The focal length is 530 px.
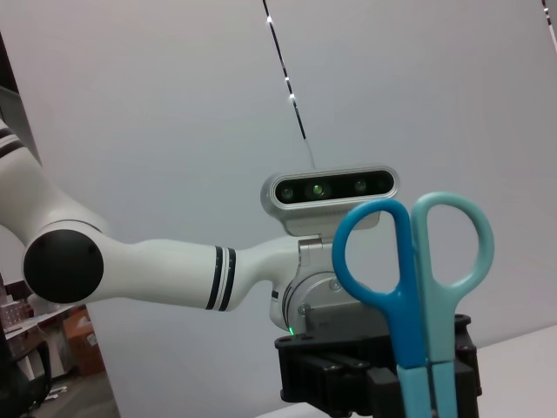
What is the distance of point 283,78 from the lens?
31.73 inches

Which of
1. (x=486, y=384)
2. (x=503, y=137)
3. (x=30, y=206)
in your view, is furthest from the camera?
(x=503, y=137)

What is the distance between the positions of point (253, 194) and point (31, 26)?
0.42 m

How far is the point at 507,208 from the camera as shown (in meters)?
0.81

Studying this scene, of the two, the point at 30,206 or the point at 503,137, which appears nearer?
the point at 30,206

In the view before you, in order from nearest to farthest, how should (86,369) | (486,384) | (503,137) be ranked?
(486,384)
(503,137)
(86,369)

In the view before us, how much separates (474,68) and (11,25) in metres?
0.70

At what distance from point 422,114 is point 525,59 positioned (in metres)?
0.17

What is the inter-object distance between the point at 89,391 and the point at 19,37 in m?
3.68

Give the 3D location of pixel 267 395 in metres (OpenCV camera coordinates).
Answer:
(-0.026, 0.283, 0.807)

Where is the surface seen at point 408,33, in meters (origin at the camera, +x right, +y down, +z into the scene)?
(0.187, -0.266, 0.800)

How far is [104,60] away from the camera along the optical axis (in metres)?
0.80

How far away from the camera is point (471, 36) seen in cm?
79.6

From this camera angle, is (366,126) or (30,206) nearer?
(30,206)

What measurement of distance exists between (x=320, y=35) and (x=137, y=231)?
1.342 ft

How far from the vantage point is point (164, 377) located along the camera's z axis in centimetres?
80.9

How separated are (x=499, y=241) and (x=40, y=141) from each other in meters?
0.71

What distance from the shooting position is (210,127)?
806 mm

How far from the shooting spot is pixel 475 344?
0.82m

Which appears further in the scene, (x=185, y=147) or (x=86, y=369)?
(x=86, y=369)

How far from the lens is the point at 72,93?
0.80m

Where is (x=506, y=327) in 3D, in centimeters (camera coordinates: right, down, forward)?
(34.1, 18.0, 81.4)

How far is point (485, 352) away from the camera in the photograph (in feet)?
2.58
